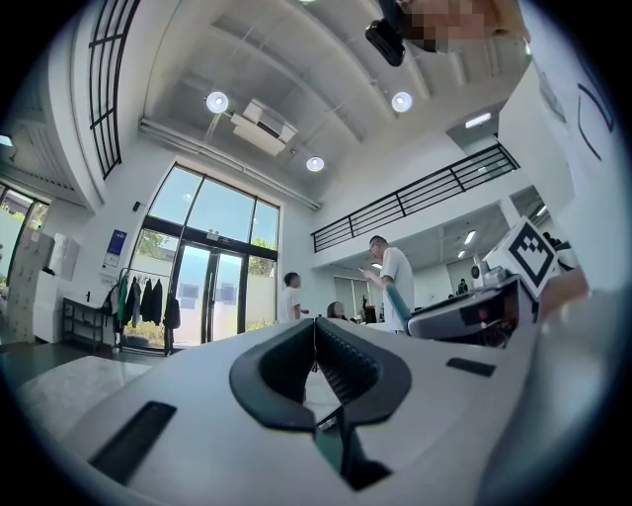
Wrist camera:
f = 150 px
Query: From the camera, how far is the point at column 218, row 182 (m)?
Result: 3.453
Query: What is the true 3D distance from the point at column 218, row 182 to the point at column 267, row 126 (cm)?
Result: 200.0
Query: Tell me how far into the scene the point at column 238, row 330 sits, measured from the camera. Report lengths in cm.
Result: 286.1
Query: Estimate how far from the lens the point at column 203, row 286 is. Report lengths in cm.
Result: 267.5
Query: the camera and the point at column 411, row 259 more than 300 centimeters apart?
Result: yep
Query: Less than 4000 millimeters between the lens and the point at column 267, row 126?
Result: yep
